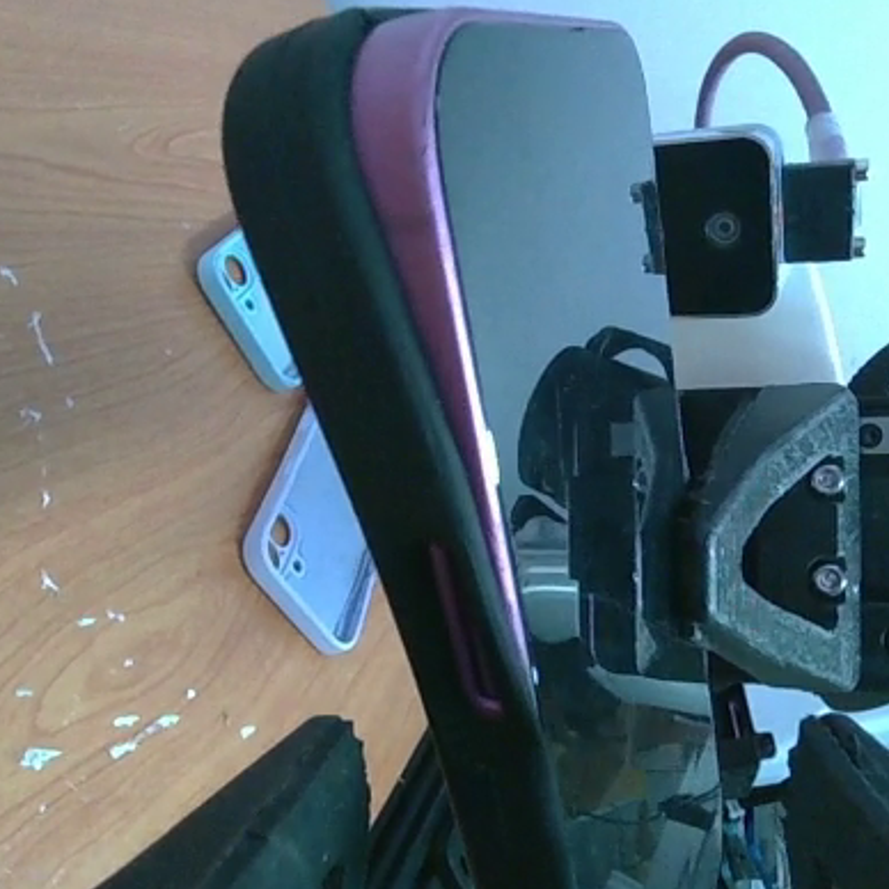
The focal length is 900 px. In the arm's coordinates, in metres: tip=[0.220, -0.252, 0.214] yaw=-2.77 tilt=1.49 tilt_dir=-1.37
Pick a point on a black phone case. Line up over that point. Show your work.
Black phone case: at (305, 211)
Where the gripper would land: (578, 770)
Error right in the picture ≈ -0.062 m
Error up in the picture ≈ 0.008 m
Picture right, in the arm's axes = (cos(yaw), sin(yaw)) = (cos(-2.77), sin(-2.77)) = (-0.932, -0.363)
Picture up, in the arm's axes = (-sin(yaw), cos(yaw)) = (0.363, -0.932)
Move = error right × picture right + error up × picture up = -0.062 × (-0.932, -0.363) + 0.008 × (0.363, -0.932) = (0.061, 0.015) m
Target = tip + move = (0.220, -0.252) + (0.061, 0.015) = (0.281, -0.237) m
Distance to move = √(0.061² + 0.015²) = 0.063 m
Lined up to begin with (within 0.02 m)? 0.063 ≥ 0.02, so no
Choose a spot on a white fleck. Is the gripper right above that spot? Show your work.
White fleck: at (35, 759)
Where the gripper would land: (578, 770)
Error right in the picture ≈ 0.060 m, after correcting for the viewing angle (in raw pixels, the point is left of the landing spot)
Error up in the picture ≈ 0.100 m
Picture right, in the arm's axes = (cos(yaw), sin(yaw)) = (cos(-2.77), sin(-2.77)) = (-0.932, -0.363)
Picture up, in the arm's axes = (-sin(yaw), cos(yaw)) = (0.363, -0.932)
Move = error right × picture right + error up × picture up = 0.060 × (-0.932, -0.363) + 0.100 × (0.363, -0.932) = (-0.020, -0.115) m
Target = tip + move = (0.220, -0.252) + (-0.020, -0.115) = (0.200, -0.367) m
Distance to move = √((-0.020)² + (-0.115)²) = 0.117 m
Lined up (within 0.02 m)? 0.117 ≥ 0.02, so no
